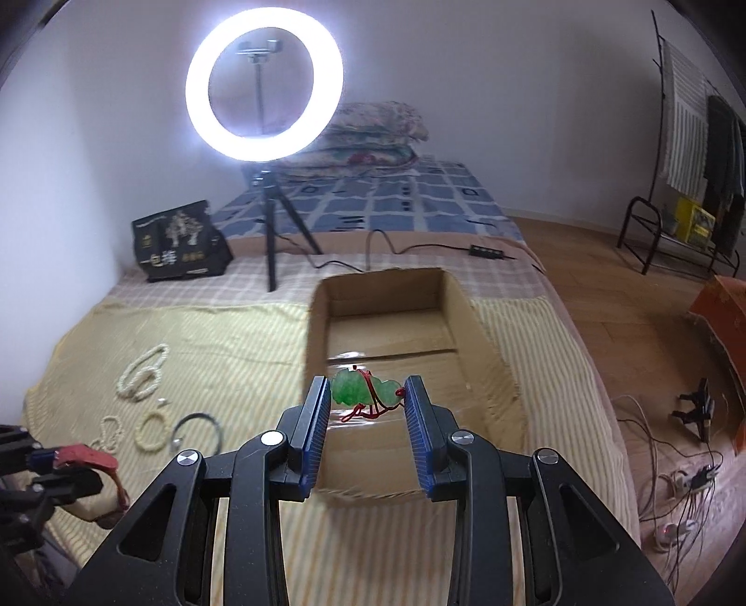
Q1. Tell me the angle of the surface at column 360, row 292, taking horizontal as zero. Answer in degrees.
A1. approximately 78°

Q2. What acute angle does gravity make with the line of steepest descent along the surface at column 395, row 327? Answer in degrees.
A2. approximately 88°

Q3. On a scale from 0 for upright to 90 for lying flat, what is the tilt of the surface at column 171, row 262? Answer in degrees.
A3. approximately 17°

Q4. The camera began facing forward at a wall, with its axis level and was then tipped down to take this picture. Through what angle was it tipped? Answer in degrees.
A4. approximately 38°

